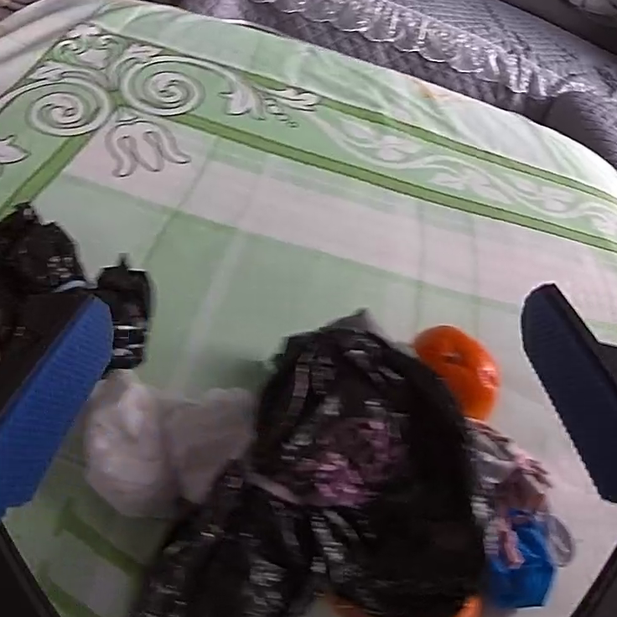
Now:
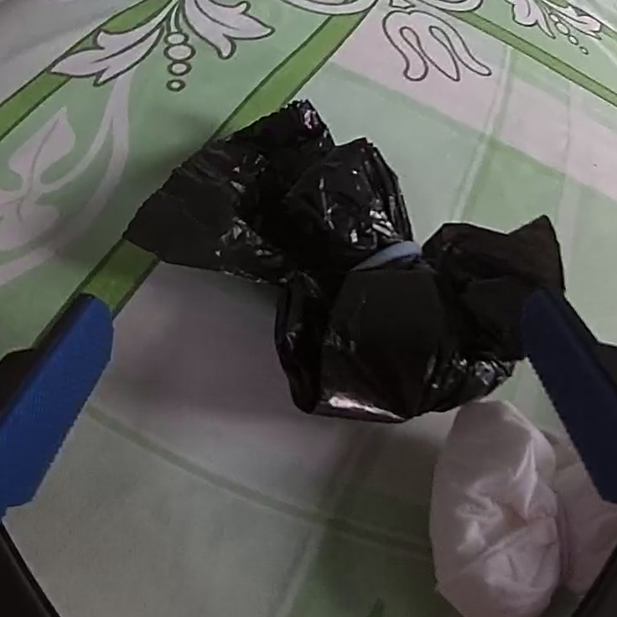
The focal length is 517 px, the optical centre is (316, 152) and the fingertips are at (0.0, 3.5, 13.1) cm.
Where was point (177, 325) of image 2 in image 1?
out of view
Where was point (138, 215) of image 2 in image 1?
out of view
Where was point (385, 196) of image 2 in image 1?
[63, 255]
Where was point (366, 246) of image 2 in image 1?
[49, 283]
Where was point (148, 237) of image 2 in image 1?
out of view
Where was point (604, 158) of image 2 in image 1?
[282, 211]
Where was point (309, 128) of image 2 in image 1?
[29, 220]
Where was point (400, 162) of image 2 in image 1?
[91, 234]
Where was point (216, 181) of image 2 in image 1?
out of view
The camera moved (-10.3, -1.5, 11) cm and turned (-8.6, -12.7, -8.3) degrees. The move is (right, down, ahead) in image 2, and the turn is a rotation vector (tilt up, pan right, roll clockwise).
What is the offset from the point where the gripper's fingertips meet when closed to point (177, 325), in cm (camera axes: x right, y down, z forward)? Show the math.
Same point in image 1: out of view, so can't triangulate
Estimated depth ≈ 14.7 cm
Right of the camera ≈ -4.2 cm
Down from the camera ≈ 5.3 cm
Offset = (right, down, depth) - fingertips = (-4.2, 5.3, 14.7) - (0.0, 3.5, 13.1) = (-4.2, 1.8, 1.6) cm
Between the fingers? no
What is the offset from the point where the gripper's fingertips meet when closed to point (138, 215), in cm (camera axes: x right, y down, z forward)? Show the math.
Same point in image 1: out of view, so can't triangulate
Estimated depth ≈ 14.3 cm
Right of the camera ≈ -5.2 cm
Down from the camera ≈ 1.8 cm
Offset = (right, down, depth) - fingertips = (-5.2, 1.8, 14.3) - (0.0, 3.5, 13.1) = (-5.2, -1.7, 1.2) cm
Between the fingers? no
